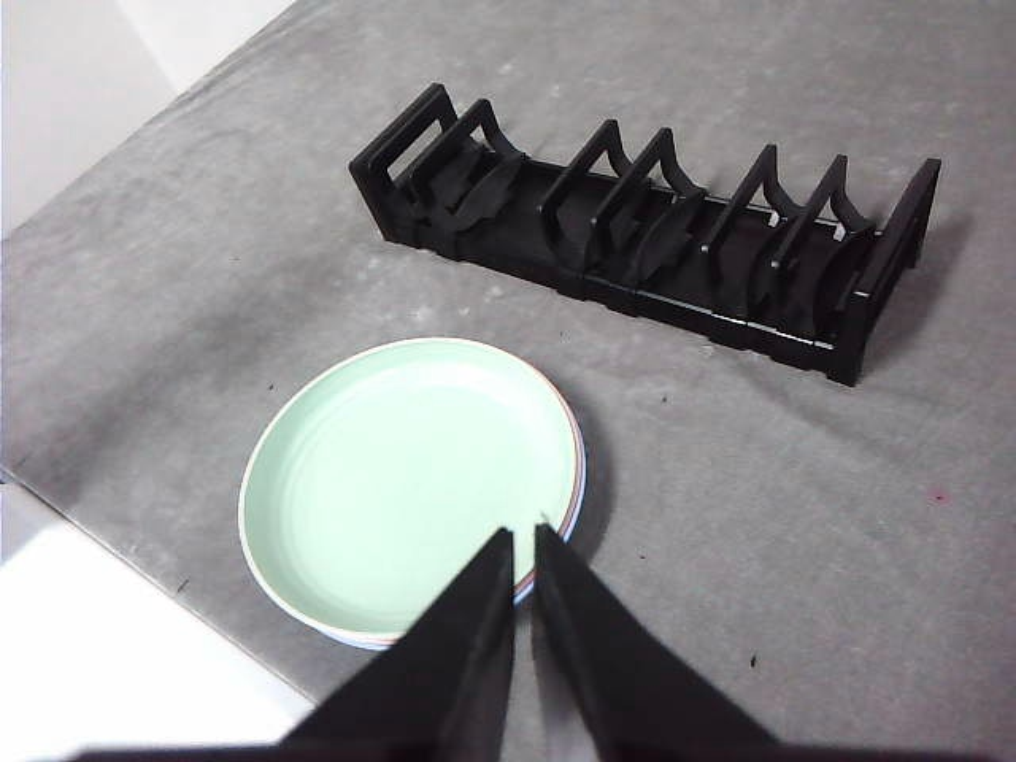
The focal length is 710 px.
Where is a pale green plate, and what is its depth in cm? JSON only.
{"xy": [421, 445], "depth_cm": 47.4}
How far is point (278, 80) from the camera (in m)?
0.88
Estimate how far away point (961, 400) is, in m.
0.41
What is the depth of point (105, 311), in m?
0.67
